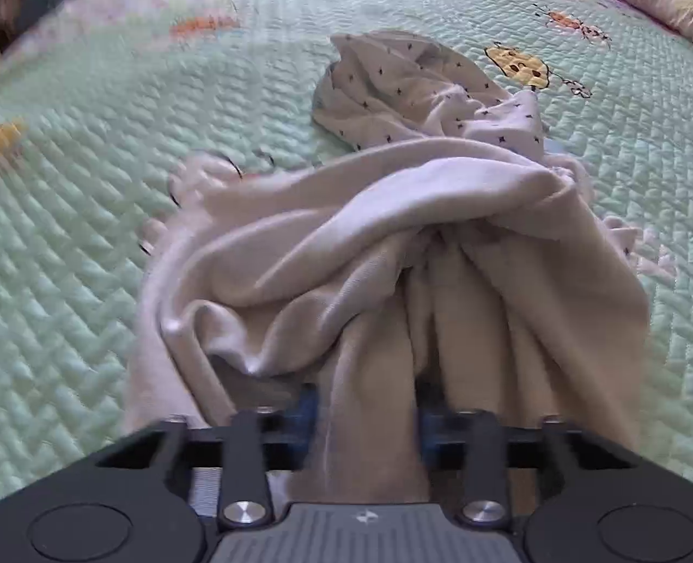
If I drew a straight line from the spot at pixel (44, 115) to the spot at pixel (398, 184), how long would it be? Give it in centimeters.
~43.3 centimeters
Say the depth of the grey garment seen at (388, 259). Give it in centimeters.
The grey garment seen at (388, 259) sits about 13.8 centimeters away.
In this picture, how far from the camera is the spot at pixel (398, 184)? Give it in centimeters.
Maybe 15.0 centimeters.
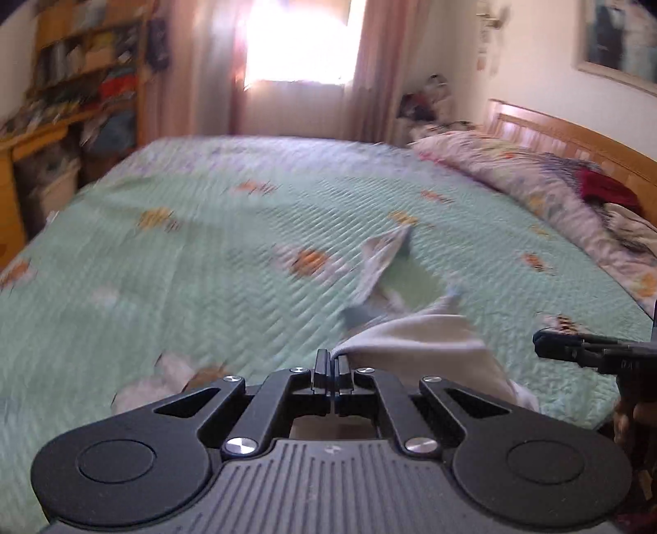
If I drew a straight line from the wooden headboard seen at (575, 139) to the quilt seen at (205, 266), how long would it be? Give it in centimeters.
~187.7 centimeters
Say the depth of the spot at pixel (159, 196). Give it in centimeters.
The spot at pixel (159, 196) sits about 67.4 centimeters away.
In this picture, how far from the camera is the quilt seen at (205, 266)? Give it in centimeters.
Maybe 45.6 centimeters.
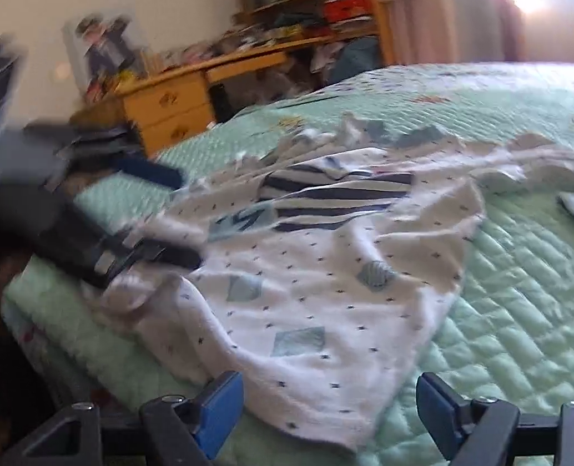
If I drew a straight line from the spot at pixel (251, 96) to the spot at pixel (209, 345), how long would it be? Give it in centimeters.
~240.2 centimeters
Say the depth of the spot at pixel (251, 96). Give it in centimeters.
The spot at pixel (251, 96) sits about 241.6 centimeters away.
In this picture, how far from the camera is the spot at pixel (356, 158)? Give it in centimeters.
Maybe 48.1 centimeters.
